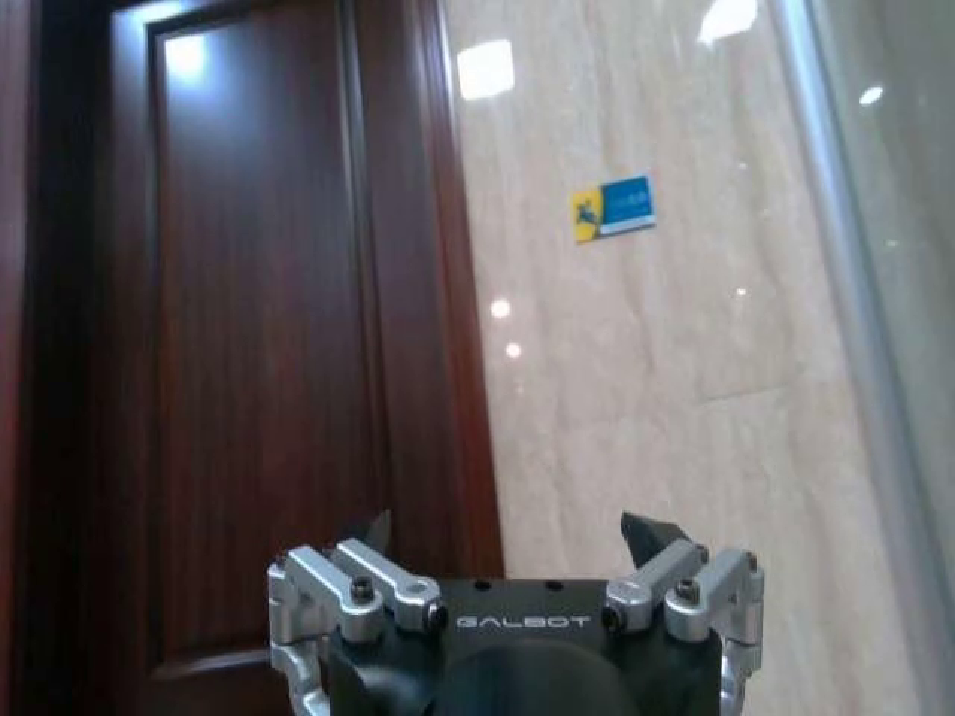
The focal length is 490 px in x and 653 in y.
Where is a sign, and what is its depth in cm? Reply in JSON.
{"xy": [618, 208], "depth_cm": 75.1}
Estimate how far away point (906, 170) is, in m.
0.610
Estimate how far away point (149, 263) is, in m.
0.932
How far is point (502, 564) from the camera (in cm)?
67.2
